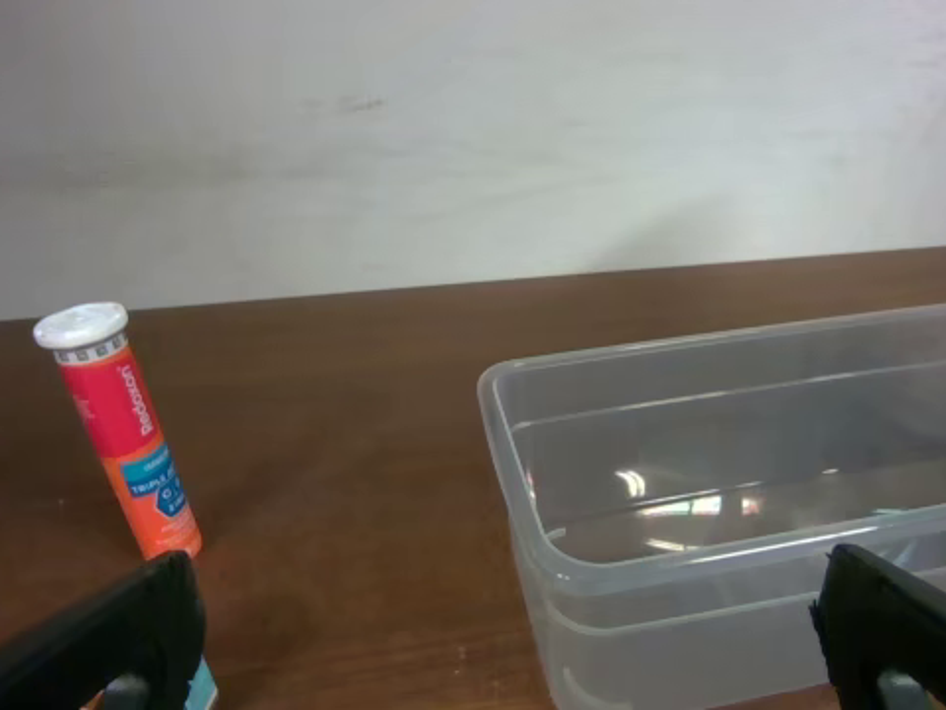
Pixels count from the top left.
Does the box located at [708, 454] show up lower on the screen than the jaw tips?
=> no
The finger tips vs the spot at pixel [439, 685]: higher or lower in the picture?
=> higher
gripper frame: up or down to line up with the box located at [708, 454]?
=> down
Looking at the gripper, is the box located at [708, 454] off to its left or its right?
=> right
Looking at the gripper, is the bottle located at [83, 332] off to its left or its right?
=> left
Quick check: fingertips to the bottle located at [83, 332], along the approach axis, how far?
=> 6.4 inches
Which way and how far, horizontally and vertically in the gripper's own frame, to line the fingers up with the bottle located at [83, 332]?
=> 6.9 inches left / 1.2 inches down
